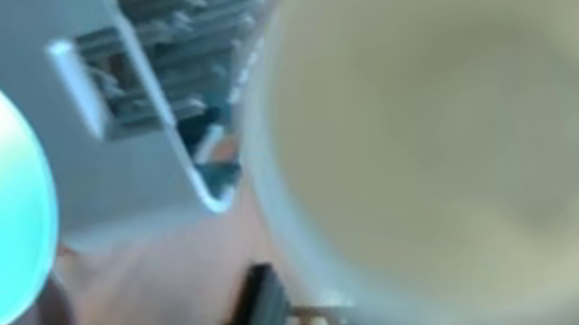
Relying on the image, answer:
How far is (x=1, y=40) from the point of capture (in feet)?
1.218

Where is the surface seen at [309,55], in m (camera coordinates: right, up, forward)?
(0.004, 0.018, 0.117)

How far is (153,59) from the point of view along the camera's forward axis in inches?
22.08

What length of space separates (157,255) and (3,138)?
211 mm

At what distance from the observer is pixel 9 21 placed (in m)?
0.365

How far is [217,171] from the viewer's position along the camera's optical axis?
455 mm

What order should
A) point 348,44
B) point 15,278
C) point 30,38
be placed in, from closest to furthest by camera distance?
point 348,44, point 15,278, point 30,38

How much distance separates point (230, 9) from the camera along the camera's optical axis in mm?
609

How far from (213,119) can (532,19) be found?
1.435ft

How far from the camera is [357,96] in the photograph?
11.7 cm

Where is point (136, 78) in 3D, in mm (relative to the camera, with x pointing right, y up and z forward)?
(-80, 45, 372)

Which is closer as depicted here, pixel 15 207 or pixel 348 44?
pixel 348 44

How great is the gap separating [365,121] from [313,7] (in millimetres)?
21

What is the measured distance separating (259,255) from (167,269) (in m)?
0.192

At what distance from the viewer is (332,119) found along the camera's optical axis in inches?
4.67

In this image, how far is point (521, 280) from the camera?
108mm

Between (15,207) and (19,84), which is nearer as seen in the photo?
(15,207)
